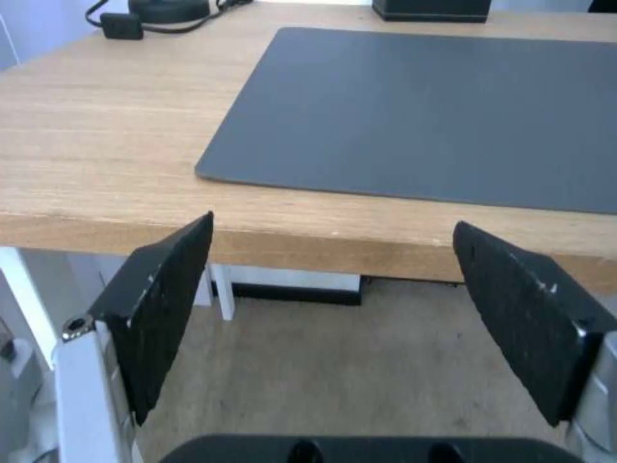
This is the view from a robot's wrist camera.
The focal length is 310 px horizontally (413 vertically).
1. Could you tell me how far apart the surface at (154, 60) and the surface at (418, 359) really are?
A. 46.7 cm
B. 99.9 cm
B
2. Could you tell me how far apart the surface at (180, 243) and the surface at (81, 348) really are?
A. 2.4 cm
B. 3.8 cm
B
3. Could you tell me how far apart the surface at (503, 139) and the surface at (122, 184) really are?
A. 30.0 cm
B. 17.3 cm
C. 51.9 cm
A
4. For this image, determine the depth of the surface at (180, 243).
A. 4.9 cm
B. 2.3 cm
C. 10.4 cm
C
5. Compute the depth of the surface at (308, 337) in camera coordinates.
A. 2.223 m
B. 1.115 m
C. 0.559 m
B
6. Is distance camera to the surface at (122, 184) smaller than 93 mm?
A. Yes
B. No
B
